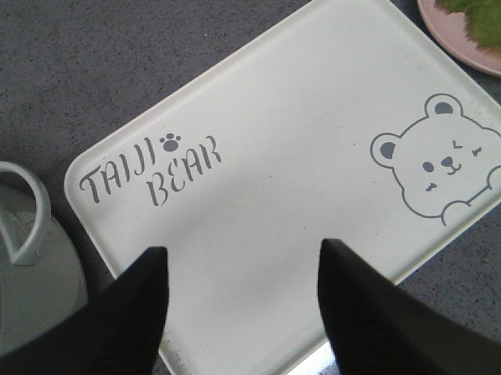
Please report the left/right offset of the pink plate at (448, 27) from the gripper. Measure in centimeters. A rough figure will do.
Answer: 21 centimeters right
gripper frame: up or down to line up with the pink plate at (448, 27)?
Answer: up
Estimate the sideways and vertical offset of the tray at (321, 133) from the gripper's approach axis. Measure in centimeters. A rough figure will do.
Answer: 8 centimeters right, 3 centimeters down
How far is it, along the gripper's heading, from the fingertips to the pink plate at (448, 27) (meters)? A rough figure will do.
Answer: 0.32 meters
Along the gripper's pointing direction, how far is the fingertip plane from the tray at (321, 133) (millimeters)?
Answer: 263 millimeters
